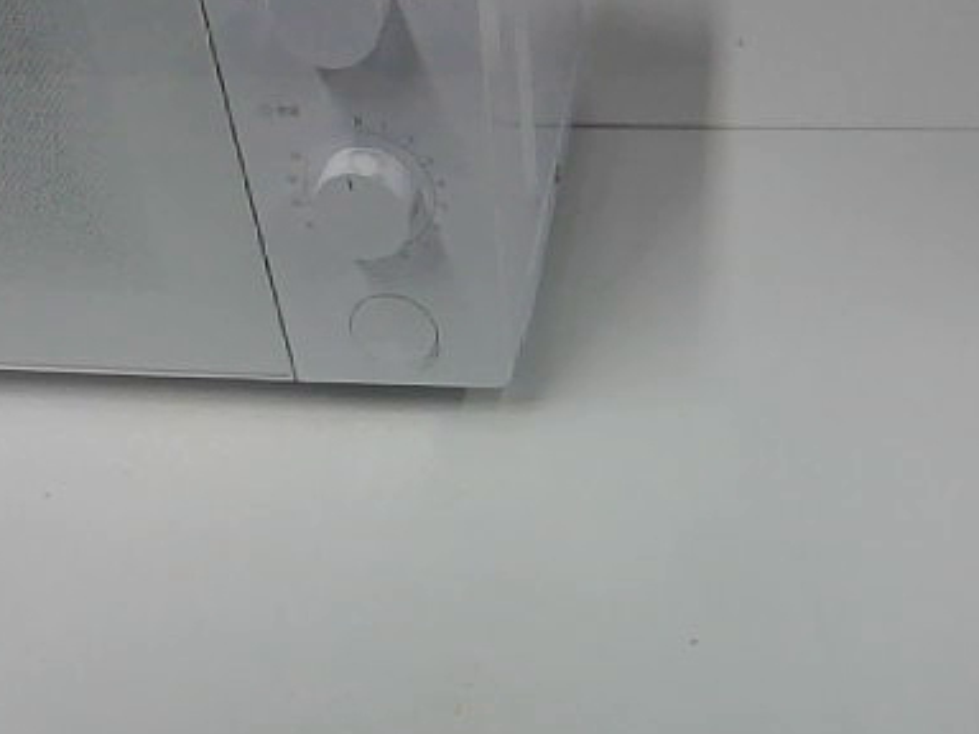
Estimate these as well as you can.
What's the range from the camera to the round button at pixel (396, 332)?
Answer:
The round button at pixel (396, 332) is at a depth of 0.510 m.
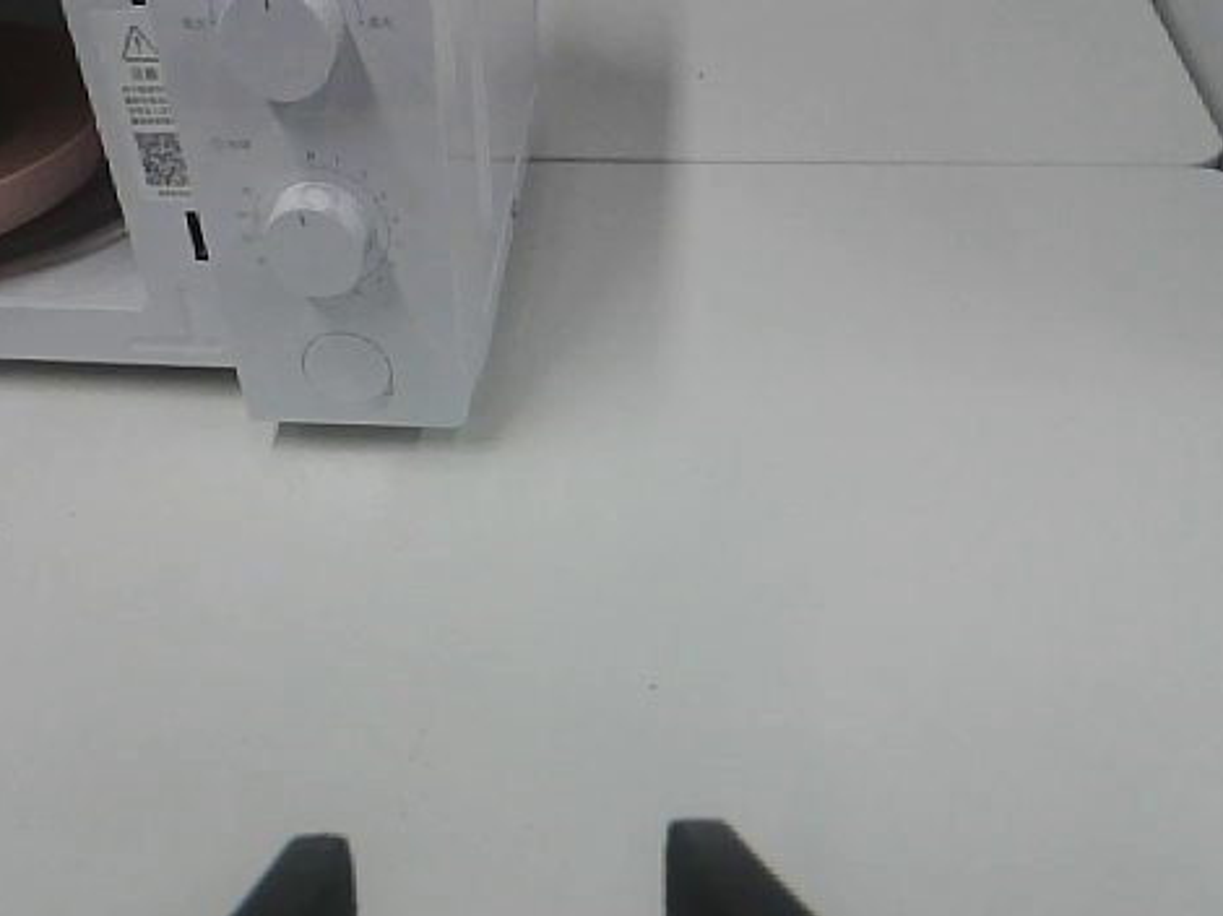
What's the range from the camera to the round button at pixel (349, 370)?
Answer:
The round button at pixel (349, 370) is at a depth of 0.509 m.
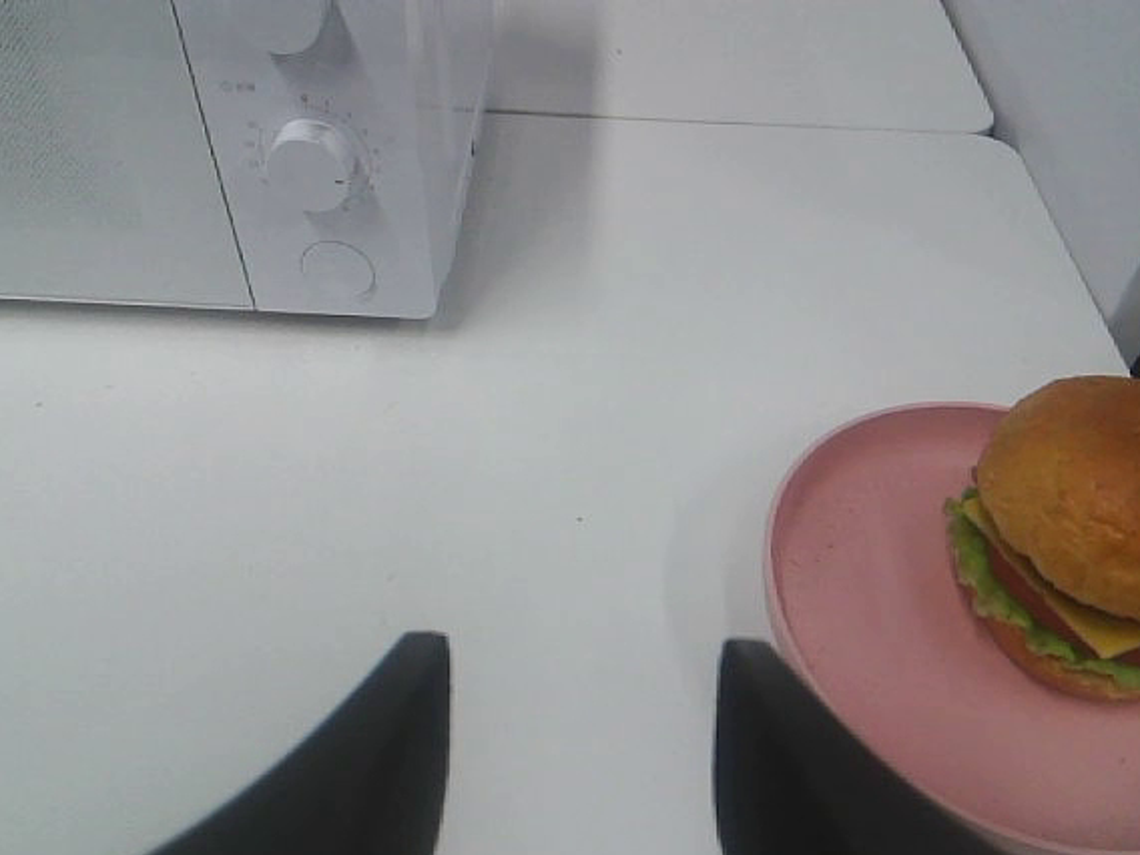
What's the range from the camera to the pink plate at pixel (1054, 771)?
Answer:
The pink plate at pixel (1054, 771) is at a depth of 0.359 m.
